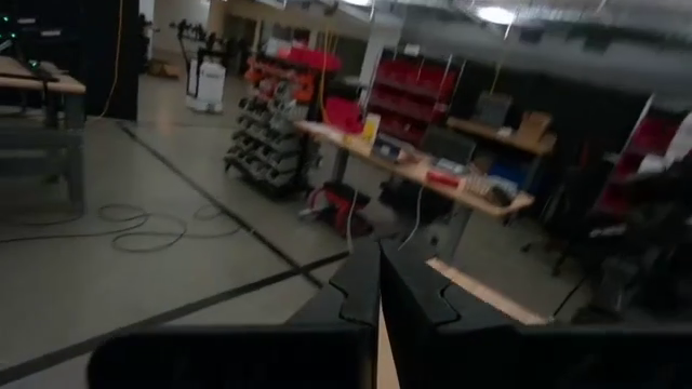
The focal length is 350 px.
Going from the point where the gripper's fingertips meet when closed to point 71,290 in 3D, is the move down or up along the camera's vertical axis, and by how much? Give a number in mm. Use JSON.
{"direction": "down", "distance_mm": 435}

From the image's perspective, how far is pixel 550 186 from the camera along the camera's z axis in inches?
176.69

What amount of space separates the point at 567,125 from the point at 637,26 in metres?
1.269

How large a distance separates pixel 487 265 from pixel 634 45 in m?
3.223

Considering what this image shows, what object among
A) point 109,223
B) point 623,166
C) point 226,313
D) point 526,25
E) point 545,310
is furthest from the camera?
point 526,25

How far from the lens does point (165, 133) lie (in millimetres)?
4418

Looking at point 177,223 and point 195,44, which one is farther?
point 195,44

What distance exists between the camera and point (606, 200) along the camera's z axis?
383.0 cm

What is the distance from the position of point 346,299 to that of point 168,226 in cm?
274.1

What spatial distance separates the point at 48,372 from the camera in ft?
4.288

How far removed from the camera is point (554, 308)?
2.817m

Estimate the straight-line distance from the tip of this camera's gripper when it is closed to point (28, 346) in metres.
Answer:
1.894

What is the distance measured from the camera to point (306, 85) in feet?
10.656

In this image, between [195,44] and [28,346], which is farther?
[195,44]

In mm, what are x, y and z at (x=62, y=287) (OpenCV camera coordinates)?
(-1404, 443, 1700)

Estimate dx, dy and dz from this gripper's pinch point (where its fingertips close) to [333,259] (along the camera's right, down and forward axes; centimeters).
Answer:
(-12.1, 45.4, 256.2)

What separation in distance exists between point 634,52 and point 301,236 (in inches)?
171.47

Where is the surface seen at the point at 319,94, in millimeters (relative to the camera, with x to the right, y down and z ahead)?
(-267, -963, 3265)

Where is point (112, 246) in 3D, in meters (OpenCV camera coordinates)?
(-1.421, 0.297, 2.098)

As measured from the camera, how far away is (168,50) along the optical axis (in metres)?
5.370

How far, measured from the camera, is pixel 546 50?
4474 millimetres

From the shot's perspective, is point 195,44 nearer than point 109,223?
No

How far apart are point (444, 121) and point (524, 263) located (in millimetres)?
2531

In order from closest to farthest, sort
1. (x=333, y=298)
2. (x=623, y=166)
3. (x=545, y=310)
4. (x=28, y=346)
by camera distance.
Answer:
(x=333, y=298), (x=28, y=346), (x=545, y=310), (x=623, y=166)

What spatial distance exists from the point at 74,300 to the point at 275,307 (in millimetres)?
960

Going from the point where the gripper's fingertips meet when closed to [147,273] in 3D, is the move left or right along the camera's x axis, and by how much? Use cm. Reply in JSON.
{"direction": "left", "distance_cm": 114.0}

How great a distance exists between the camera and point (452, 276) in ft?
3.133
